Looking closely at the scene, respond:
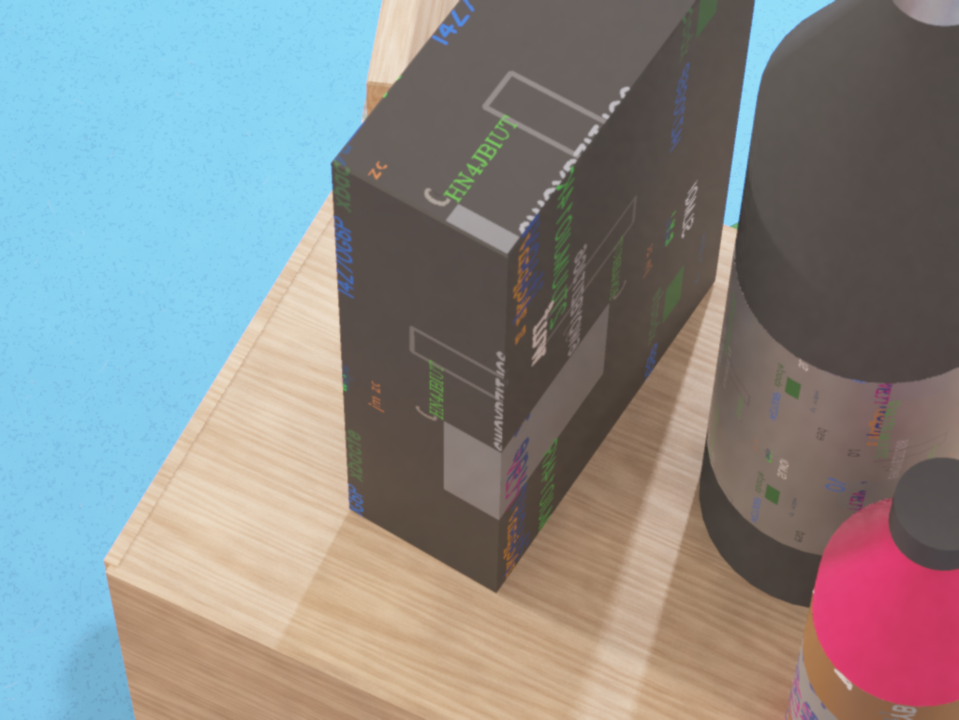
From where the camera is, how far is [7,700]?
1570 millimetres

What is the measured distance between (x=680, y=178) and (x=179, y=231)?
28.24 inches

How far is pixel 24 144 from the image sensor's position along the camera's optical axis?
1.737 metres

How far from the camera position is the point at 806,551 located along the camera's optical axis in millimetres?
1050

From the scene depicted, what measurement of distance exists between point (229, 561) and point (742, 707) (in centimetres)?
18.2

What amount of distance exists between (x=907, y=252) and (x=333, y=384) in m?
0.297

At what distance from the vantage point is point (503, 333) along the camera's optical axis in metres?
0.936

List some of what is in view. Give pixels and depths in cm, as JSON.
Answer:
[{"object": "box", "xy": [524, 254], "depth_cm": 91.2}]

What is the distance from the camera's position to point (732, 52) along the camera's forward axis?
1011mm

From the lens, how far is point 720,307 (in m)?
1.144

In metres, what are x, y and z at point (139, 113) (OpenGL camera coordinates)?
(-0.188, 0.135, -1.749)

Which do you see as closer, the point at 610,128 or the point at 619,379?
the point at 610,128

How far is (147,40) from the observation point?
69.83 inches

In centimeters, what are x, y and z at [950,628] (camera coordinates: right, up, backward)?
(13.7, -7.8, -92.6)

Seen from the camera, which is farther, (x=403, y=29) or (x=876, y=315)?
(x=403, y=29)

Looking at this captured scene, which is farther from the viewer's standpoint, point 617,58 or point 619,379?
point 619,379

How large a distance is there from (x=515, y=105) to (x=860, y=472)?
0.561 ft

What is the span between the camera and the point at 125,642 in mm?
1134
